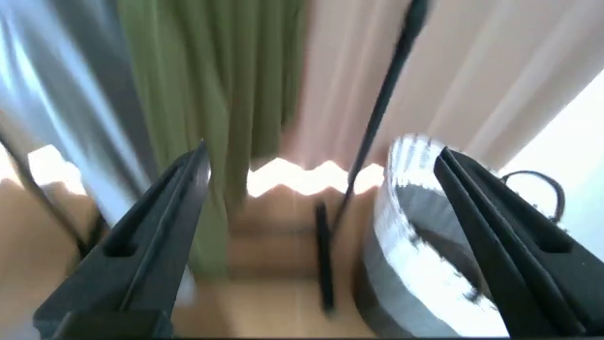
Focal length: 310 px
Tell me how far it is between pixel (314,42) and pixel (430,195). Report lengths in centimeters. 53.4 cm
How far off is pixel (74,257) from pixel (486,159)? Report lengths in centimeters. Best guess: 147.1 cm.
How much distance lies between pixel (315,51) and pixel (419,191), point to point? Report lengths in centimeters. The distance is about 49.1 cm.
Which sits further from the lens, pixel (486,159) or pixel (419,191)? It would be pixel (486,159).
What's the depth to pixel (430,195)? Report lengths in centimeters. That's 90.8 cm.
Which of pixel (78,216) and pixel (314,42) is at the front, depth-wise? Should be pixel (314,42).
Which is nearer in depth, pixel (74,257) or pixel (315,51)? I'd say pixel (315,51).
